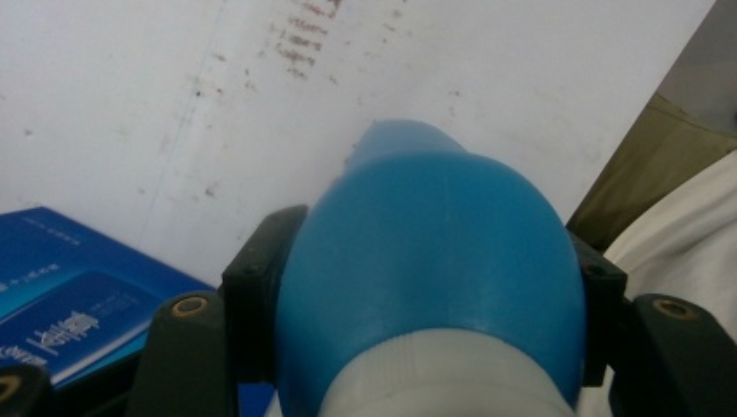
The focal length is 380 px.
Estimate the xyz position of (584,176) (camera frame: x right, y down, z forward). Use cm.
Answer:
(15.8, -2.4, 27.4)

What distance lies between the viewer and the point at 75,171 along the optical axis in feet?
1.013

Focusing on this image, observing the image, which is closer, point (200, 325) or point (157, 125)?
point (200, 325)

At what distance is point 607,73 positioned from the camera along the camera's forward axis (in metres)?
0.260

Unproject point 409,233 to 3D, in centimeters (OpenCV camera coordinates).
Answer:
(0.7, 0.4, 6.9)

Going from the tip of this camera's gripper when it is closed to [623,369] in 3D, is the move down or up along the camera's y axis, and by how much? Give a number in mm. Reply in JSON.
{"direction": "down", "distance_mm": 23}

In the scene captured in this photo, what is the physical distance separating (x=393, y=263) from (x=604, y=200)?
392 millimetres

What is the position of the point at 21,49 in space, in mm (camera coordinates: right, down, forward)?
(-269, -124, 291)

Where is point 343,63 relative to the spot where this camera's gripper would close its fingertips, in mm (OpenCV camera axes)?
(-28, -114, 161)

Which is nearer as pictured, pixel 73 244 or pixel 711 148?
pixel 73 244

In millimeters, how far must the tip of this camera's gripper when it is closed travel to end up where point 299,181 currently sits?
195

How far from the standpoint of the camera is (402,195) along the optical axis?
0.073 meters

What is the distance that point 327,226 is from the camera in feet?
0.245

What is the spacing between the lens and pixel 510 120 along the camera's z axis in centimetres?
27.2

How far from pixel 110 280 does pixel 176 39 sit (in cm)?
18.4

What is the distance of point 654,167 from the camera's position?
1.140 ft

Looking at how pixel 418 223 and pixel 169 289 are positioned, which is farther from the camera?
pixel 169 289

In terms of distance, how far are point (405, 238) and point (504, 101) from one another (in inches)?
9.30

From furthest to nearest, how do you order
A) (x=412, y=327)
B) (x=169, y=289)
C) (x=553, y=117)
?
(x=169, y=289) → (x=553, y=117) → (x=412, y=327)

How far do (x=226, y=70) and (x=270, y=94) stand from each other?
0.122 feet

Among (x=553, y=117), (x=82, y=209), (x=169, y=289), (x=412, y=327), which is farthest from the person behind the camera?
(x=82, y=209)

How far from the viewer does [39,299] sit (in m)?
0.227

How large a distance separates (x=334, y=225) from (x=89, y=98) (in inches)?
12.60

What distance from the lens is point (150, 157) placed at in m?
0.301

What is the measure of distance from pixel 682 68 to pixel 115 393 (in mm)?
1152

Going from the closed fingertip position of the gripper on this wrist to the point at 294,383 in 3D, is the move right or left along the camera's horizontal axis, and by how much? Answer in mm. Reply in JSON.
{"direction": "left", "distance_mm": 23}

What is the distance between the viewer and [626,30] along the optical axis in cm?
25.3
